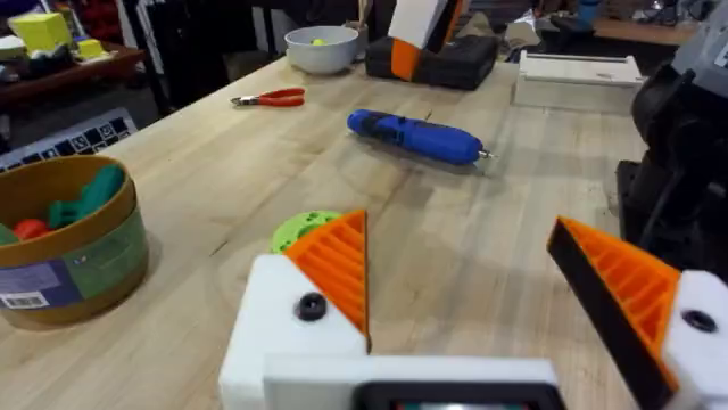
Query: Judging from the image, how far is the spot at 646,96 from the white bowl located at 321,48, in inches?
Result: 22.8
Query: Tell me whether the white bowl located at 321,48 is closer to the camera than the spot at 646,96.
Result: no
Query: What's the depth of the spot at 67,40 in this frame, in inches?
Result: 52.7
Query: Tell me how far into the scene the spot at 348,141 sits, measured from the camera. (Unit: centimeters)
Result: 62.4
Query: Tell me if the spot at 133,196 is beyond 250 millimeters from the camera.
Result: yes
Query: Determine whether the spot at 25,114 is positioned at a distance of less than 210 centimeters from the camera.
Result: no
